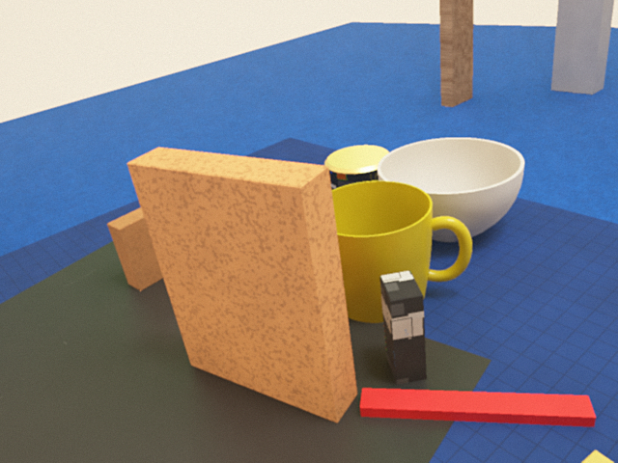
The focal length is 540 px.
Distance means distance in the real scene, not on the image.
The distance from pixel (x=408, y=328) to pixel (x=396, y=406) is 5.2 centimeters.
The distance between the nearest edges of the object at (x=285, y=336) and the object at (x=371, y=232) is 6.4 centimeters.
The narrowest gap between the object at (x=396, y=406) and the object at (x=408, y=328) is 1.2 centimeters.
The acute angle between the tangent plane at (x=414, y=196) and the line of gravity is 1°.
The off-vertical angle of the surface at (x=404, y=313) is 0°.
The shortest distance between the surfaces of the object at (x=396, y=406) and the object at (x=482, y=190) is 17.5 centimeters.
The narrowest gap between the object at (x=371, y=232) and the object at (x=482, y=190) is 1.5 centimeters.
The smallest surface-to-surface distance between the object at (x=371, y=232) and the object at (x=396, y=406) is 7.8 centimeters.
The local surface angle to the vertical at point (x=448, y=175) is 27°.
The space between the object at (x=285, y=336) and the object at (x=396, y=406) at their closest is 0.5 centimeters.
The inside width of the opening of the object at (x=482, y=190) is 13.3 centimeters.
